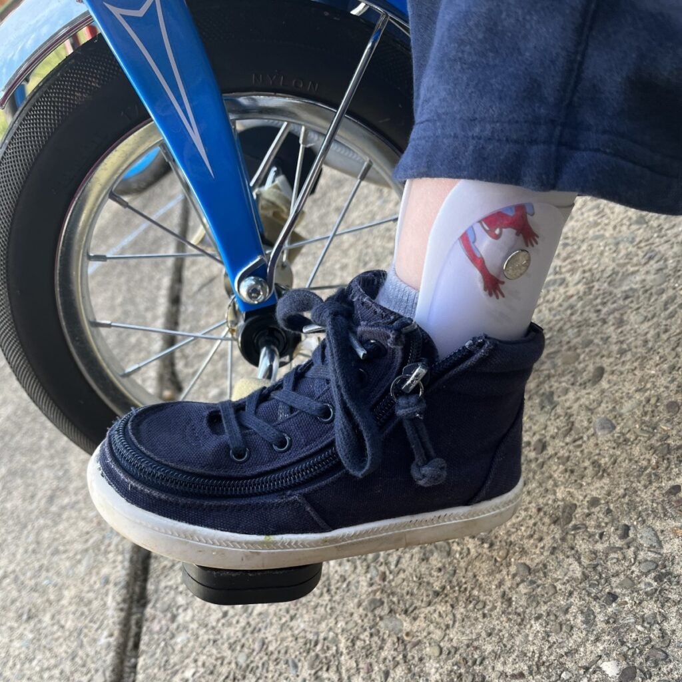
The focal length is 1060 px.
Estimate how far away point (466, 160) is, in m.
0.400
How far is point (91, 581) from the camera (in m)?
0.622
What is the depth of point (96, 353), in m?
0.580
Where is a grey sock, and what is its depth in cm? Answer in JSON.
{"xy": [397, 295], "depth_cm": 47.2}
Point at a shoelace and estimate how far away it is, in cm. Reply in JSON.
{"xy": [344, 393], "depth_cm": 44.5}
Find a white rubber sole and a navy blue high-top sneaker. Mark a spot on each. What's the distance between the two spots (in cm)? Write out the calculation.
White rubber sole: pixel (288, 547), depth ~ 46.2 cm
Navy blue high-top sneaker: pixel (327, 446), depth ~ 45.8 cm
Offset in the image plane ~ 4.7 cm
Depth offset = 46.2 - 45.8 = 0.4 cm
Distance = sqrt(offset in the image plane**2 + depth offset**2) = sqrt(4.7**2 + 0.4**2) = 4.7 cm
